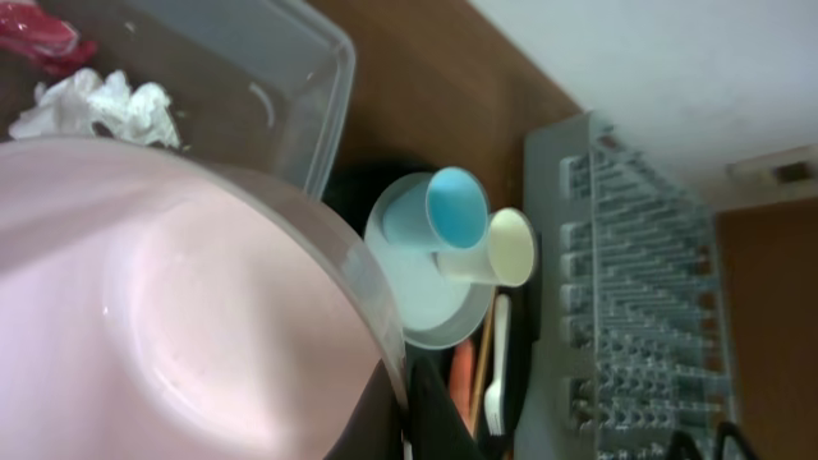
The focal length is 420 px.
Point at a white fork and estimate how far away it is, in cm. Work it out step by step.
Position in the image: (495, 394)
Endpoints: (493, 435), (499, 296)
Size in pixels = √((499 − 493)² + (435 − 296)²) = 139 px
Real size ≈ 15.9 cm
Distance from the camera = focal length × real size / size in pixels = 420 × 15.9 / 139 = 48.0 cm
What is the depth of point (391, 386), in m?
0.077
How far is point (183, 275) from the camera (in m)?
0.128
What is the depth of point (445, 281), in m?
0.469
